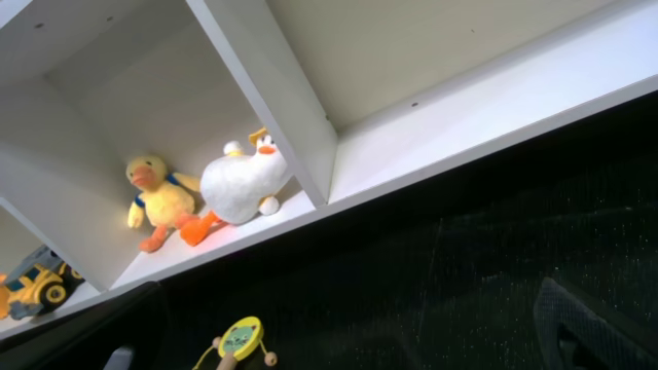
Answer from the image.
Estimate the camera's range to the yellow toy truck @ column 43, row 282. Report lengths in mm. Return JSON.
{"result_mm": 447}
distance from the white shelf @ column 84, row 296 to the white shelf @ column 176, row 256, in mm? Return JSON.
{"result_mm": 152}
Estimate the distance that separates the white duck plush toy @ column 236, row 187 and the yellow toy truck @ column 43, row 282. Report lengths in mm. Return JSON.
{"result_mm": 325}
